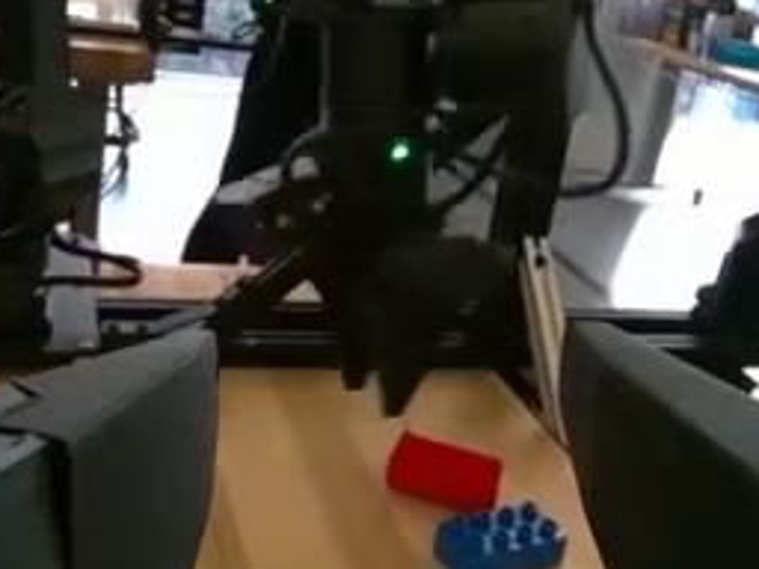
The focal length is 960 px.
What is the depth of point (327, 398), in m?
0.651
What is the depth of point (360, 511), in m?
0.536
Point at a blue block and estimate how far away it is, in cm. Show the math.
Position in the image: (505, 543)
Edge pixels: (435, 559), (562, 529)
Size in pixels = √((562 - 435)² + (559 - 529)²) = 130 px
Real size ≈ 6.9 cm
Depth = focal length × real size / size in pixels = 960 × 6.9 / 130 = 51.0 cm
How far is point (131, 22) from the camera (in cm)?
202.4
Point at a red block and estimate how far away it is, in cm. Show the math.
Position in the image: (440, 472)
Edge pixels: (389, 458), (500, 491)
Size in pixels = √((500 - 389)² + (491 - 458)²) = 116 px
Real size ≈ 6.5 cm
Depth = focal length × real size / size in pixels = 960 × 6.5 / 116 = 53.8 cm
